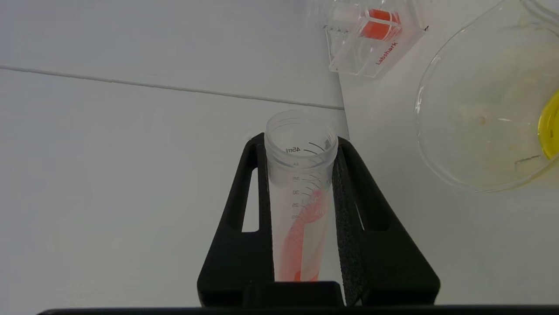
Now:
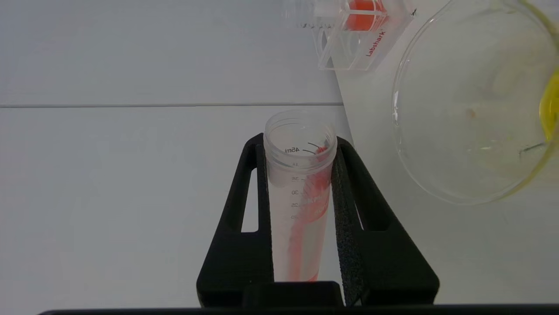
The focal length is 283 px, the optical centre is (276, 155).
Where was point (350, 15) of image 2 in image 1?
[369, 22]
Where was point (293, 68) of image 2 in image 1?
[300, 69]
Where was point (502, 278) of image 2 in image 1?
[488, 278]
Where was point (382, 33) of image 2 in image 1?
[394, 44]
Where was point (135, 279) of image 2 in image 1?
[129, 259]
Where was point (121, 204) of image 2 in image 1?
[120, 183]
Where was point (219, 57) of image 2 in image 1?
[229, 49]
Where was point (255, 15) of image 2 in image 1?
[267, 13]
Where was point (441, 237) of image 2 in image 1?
[432, 239]
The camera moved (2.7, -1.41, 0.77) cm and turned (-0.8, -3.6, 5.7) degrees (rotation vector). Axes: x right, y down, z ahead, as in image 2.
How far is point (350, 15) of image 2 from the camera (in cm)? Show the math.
Match in image 1: (369, 22)
Lens distortion: small
With the camera's turn undone = (369, 22) rotated by (0.8, 3.6, -5.7) degrees = (375, 4)
Disparity in x = 375 - 350 = 25 px
Pixels from centre = 375 - 276 = 99 px
Depth = (focal length * move right - pixels from centre * move ahead) / disparity = (283 * 2.7 - 99 * 0.77) / 25 = (764.1 - 76.23) / 25 = 687.87 / 25 = 27.5 cm
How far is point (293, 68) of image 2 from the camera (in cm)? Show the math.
Match in image 1: (300, 69)
Lens distortion: small
With the camera's turn undone = (300, 69) rotated by (0.8, 3.6, -5.7) degrees = (309, 61)
Disparity in x = 309 - 293 = 16 px
Pixels from centre = 309 - 276 = 33 px
Depth = (focal length * move right - pixels from centre * move ahead) / disparity = (283 * 2.7 - 33 * 0.77) / 16 = (764.1 - 25.41) / 16 = 738.69 / 16 = 46.2 cm
